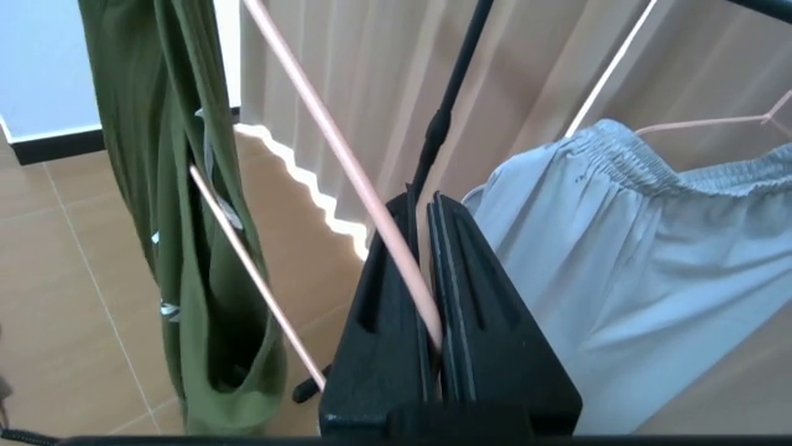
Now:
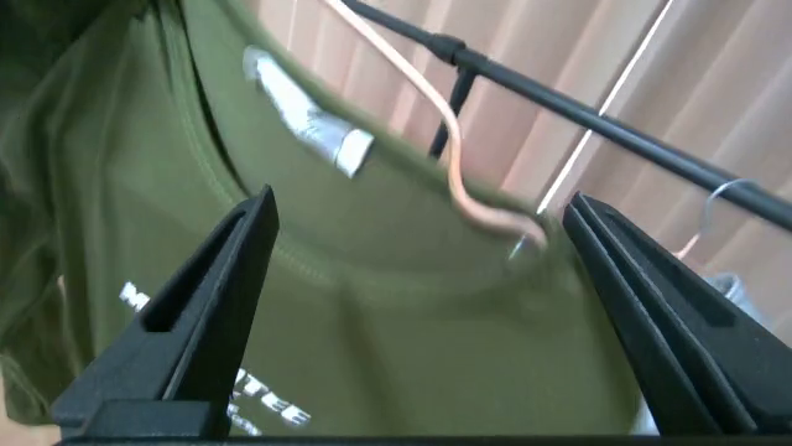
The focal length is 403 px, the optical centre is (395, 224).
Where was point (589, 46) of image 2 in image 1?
out of view
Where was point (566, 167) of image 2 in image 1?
[625, 49]
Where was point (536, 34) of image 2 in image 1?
out of view
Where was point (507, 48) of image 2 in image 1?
out of view
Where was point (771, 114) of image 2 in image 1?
out of view
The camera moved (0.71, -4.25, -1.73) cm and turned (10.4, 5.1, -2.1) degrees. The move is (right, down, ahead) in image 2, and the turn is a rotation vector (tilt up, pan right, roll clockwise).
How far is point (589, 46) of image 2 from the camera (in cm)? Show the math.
Same point in image 1: out of view, so can't triangulate
Depth ≈ 63.5 cm
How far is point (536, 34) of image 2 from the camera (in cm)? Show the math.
Same point in image 1: out of view, so can't triangulate
Depth ≈ 67.5 cm
